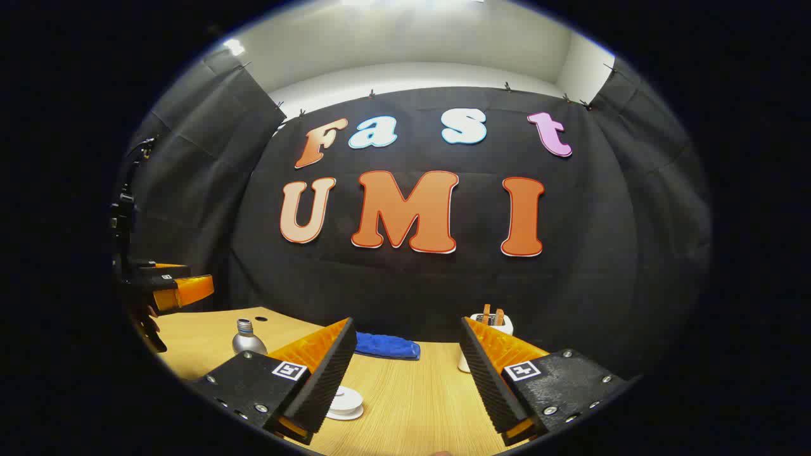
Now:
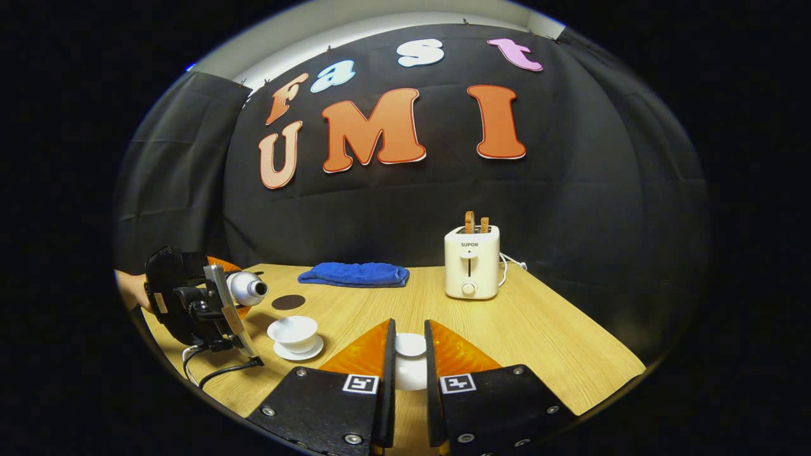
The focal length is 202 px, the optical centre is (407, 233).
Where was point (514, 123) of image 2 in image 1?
[537, 220]
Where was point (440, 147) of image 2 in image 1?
[468, 238]
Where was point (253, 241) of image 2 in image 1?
[258, 285]
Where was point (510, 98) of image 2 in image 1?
[538, 193]
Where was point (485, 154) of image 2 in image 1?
[507, 252]
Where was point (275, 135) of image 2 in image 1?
[303, 185]
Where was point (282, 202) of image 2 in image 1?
[298, 259]
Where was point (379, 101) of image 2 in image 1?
[420, 180]
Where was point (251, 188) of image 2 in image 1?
[266, 230]
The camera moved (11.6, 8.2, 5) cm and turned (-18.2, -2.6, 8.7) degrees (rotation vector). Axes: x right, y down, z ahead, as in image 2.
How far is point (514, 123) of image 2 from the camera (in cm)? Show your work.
In image 1: (537, 220)
Lens distortion: too large to triangulate
Depth ≈ 44.7 cm
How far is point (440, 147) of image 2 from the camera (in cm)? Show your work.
In image 1: (468, 238)
Lens distortion: too large to triangulate
Depth ≈ 53.7 cm
